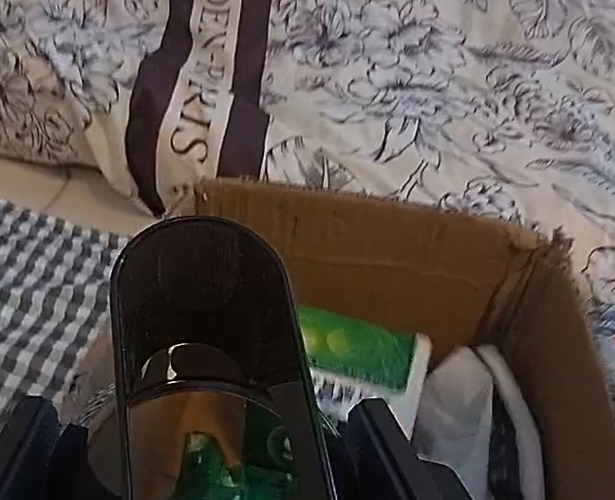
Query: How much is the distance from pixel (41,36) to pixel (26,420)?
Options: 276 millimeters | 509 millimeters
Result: 509 millimeters
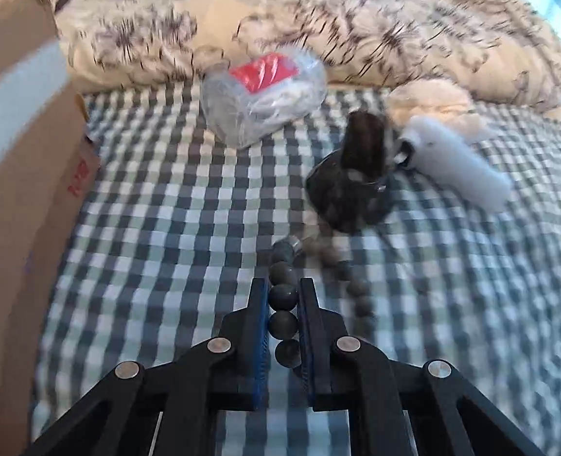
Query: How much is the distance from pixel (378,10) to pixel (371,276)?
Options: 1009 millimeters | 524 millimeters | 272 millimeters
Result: 272 millimeters
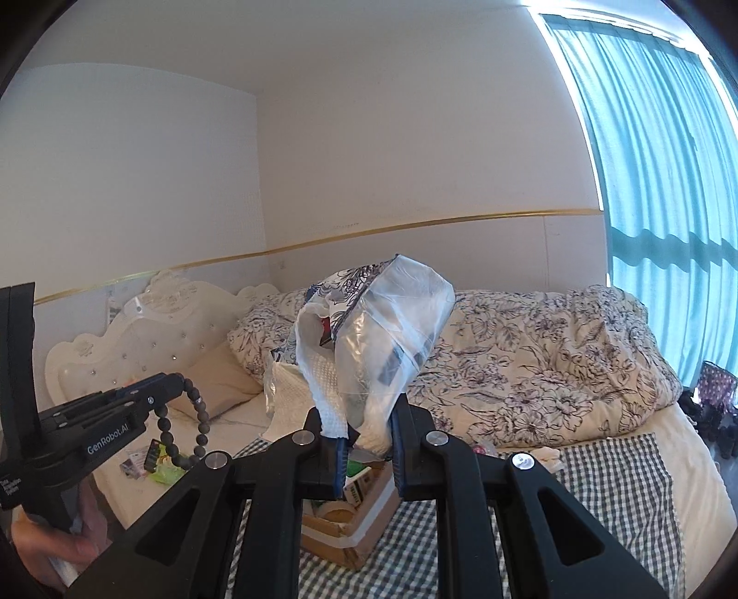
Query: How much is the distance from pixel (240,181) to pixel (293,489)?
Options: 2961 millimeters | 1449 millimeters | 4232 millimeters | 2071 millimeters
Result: 2071 millimeters
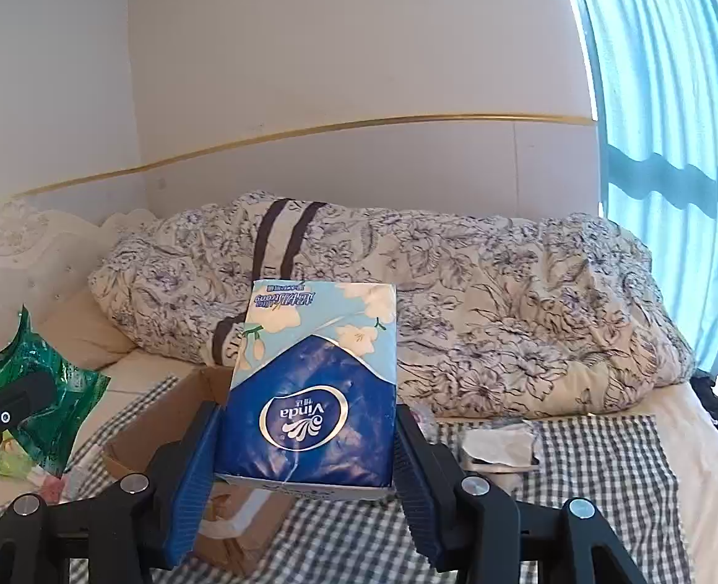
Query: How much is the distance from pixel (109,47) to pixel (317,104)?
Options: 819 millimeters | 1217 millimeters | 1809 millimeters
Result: 1217 millimeters
